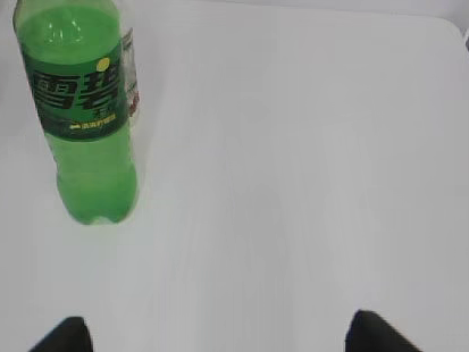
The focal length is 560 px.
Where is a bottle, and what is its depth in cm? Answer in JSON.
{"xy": [68, 30], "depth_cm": 27.2}
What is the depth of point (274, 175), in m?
0.449
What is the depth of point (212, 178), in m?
0.444
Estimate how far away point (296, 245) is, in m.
0.405
